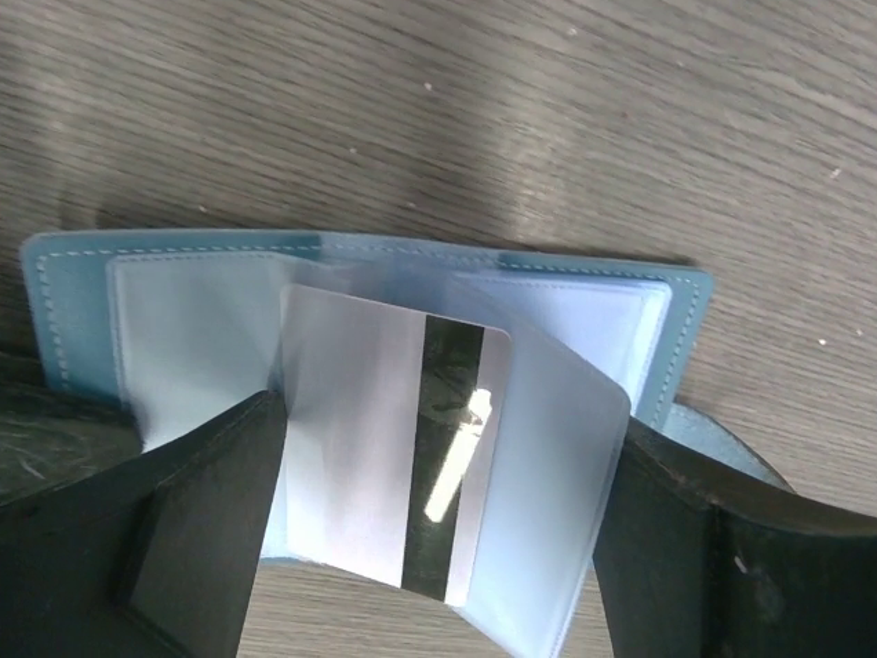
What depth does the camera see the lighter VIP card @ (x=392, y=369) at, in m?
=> approximately 0.132 m
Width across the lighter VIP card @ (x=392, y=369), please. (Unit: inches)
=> approximately 2.0 in
